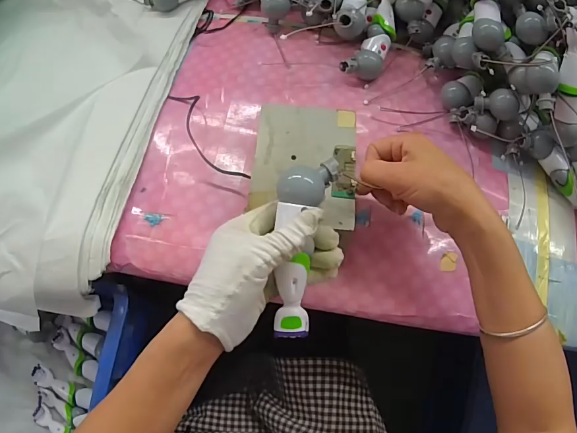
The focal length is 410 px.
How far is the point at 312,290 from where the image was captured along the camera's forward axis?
374mm

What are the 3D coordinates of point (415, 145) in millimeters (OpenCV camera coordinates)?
(103, -59, 317)

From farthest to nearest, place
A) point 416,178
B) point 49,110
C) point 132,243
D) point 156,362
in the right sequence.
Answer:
point 49,110
point 132,243
point 416,178
point 156,362

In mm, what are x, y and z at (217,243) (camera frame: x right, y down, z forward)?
(-53, 20, 300)

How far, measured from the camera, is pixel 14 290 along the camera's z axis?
0.38 m

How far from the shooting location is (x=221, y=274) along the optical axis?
0.28 meters

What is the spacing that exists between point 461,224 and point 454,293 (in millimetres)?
110

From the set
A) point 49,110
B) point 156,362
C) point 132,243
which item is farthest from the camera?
point 49,110

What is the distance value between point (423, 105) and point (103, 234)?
386 millimetres

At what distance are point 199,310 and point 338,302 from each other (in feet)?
0.50

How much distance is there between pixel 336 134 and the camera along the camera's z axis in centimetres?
37.6

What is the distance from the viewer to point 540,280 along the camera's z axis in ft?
1.24

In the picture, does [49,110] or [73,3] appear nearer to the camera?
[49,110]

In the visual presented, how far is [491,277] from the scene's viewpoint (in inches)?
11.27

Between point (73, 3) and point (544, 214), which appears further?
point (73, 3)

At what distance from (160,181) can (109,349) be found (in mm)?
196

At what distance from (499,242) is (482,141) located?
0.20 metres

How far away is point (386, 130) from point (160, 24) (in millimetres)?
326

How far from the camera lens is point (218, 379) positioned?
22.59 inches

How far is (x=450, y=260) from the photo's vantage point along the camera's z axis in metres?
0.38

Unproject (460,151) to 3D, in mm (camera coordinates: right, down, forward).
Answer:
(195, -76, 429)

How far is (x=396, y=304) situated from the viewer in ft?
1.21

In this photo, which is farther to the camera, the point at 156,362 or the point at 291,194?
the point at 291,194
